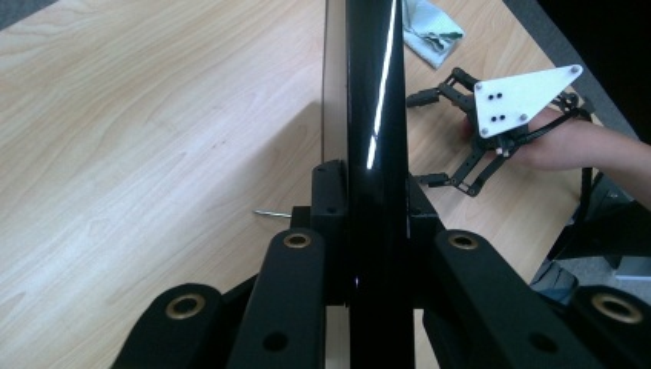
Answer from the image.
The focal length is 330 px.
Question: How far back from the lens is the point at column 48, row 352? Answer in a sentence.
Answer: The point at column 48, row 352 is at a depth of 27.9 centimetres.

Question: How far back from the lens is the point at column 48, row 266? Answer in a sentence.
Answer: The point at column 48, row 266 is at a depth of 28.8 centimetres.

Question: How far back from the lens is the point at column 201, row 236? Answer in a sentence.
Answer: The point at column 201, row 236 is at a depth of 32.8 centimetres.

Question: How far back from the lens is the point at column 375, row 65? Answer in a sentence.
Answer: The point at column 375, row 65 is at a depth of 7.8 centimetres.

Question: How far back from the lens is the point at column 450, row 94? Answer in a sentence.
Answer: The point at column 450, row 94 is at a depth of 37.6 centimetres.

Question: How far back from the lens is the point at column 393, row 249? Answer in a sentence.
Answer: The point at column 393, row 249 is at a depth of 7.5 centimetres.

